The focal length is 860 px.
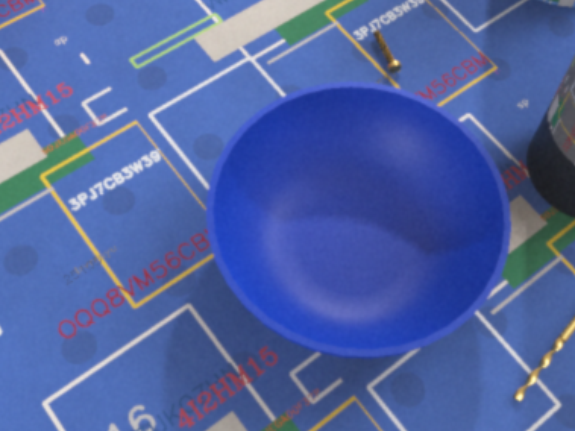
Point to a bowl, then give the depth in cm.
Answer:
(358, 219), 40.5 cm

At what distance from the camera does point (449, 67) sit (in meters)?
0.451

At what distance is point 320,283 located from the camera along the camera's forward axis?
0.391 metres

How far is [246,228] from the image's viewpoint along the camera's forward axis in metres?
0.390

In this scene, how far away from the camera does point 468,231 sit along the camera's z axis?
388 millimetres

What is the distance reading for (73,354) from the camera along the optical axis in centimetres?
37.9

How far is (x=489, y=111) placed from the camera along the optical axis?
0.439m

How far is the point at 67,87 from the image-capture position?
1.441 ft

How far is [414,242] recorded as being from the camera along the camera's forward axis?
0.401 meters
